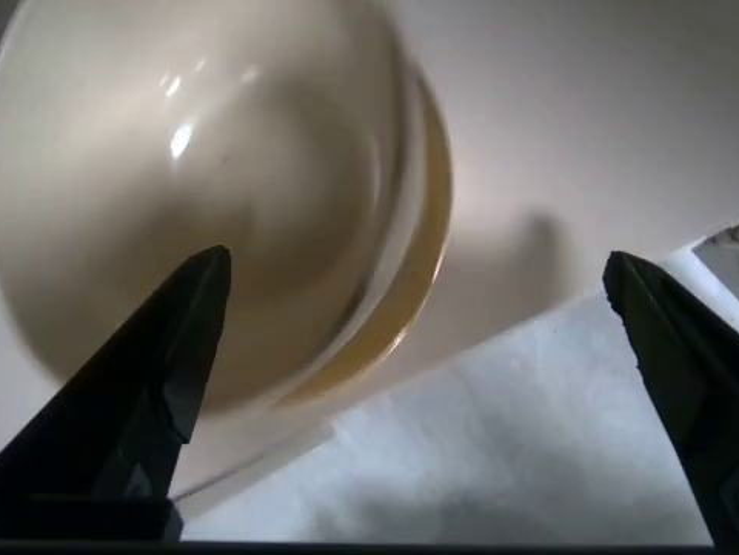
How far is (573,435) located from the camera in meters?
0.51

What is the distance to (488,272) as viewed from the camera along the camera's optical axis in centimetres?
16.6

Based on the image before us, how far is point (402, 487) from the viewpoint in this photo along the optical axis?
1.945 ft

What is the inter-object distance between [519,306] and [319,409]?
0.09 metres

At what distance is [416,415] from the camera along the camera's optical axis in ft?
1.91

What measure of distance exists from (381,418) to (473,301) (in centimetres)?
46.5

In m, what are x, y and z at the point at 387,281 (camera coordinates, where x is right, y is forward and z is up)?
(0.006, 0.180, -0.001)

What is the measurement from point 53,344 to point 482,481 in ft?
1.63

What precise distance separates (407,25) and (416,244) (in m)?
0.08

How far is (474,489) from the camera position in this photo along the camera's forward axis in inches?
21.97

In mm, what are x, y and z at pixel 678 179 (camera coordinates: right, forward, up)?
(89, 142, 28)

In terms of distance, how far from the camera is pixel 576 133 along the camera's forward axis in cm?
15.4

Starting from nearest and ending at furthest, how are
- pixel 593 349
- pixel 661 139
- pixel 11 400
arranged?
pixel 661 139, pixel 11 400, pixel 593 349

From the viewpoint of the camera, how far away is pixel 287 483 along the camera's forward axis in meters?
0.66

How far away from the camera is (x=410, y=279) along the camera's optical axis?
0.18 meters

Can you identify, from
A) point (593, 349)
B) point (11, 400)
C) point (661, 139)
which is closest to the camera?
point (661, 139)

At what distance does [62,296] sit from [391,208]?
11.3cm

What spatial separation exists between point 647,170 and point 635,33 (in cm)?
4.1

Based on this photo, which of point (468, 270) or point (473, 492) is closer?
point (468, 270)

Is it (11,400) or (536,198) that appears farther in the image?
(11,400)

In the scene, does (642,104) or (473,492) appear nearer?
(642,104)

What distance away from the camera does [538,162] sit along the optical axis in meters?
0.16

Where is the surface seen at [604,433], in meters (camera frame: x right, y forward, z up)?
(0.237, 0.502, -0.158)
